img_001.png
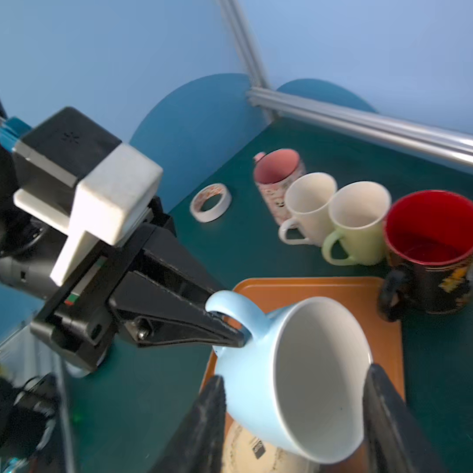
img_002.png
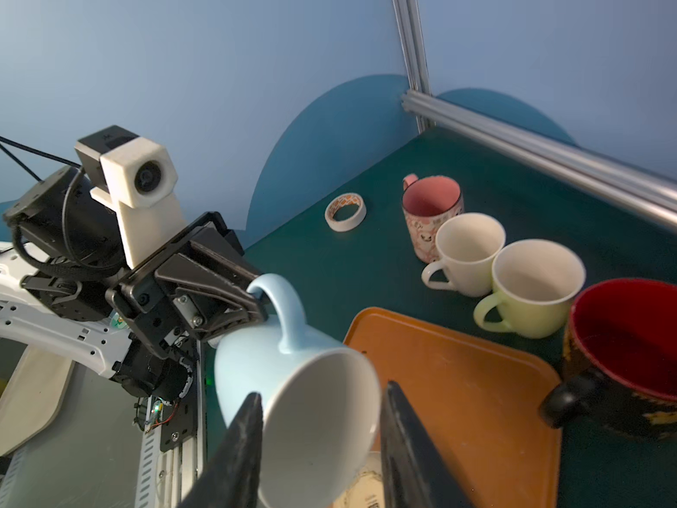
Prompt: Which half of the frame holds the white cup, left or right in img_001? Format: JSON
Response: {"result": "right"}

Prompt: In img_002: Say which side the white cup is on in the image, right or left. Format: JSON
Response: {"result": "right"}

